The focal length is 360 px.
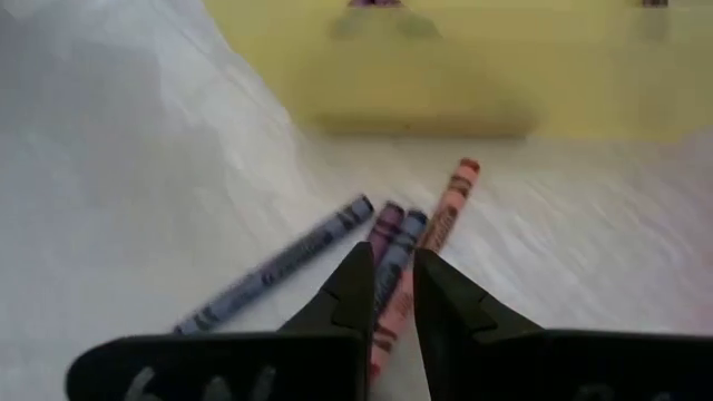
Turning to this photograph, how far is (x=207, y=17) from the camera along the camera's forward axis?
0.748 feet

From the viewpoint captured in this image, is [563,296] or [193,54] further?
[193,54]

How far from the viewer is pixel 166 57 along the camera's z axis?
22.0cm

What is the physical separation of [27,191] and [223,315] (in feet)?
0.449

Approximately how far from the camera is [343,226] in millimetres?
166

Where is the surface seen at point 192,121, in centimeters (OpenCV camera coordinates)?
(-9.2, -4.4, 20.0)

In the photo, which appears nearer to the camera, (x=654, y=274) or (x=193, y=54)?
(x=654, y=274)

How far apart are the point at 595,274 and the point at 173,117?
22.5 centimetres

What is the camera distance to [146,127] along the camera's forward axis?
20.2 centimetres

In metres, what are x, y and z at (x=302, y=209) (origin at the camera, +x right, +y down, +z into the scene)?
(-0.027, 0.004, 0.176)

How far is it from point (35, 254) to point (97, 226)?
3.3 centimetres

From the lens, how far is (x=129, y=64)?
22.0 centimetres

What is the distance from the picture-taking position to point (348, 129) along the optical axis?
18.7cm

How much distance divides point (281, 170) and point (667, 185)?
0.597 feet

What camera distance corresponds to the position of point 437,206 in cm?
16.7

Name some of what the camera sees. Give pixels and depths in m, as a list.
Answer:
- blue crayon (408,231): 0.158 m
- purple crayon (386,231): 0.160 m

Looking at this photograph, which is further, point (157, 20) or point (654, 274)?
point (157, 20)

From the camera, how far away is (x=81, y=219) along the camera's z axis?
18.5cm
